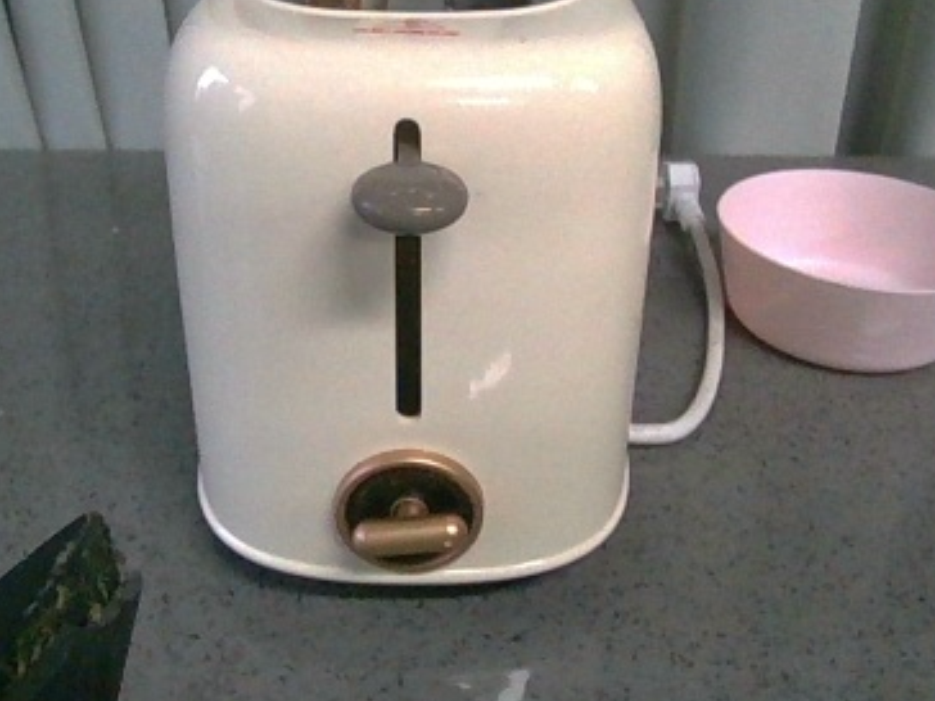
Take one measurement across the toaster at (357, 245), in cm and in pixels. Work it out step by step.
True size ≈ 11.8 cm
Endpoints: (173, 245), (648, 245)
Size in pixels = 648 - 173 = 475 px
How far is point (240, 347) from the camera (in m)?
0.254
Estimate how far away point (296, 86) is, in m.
0.226
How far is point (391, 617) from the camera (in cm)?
29.3
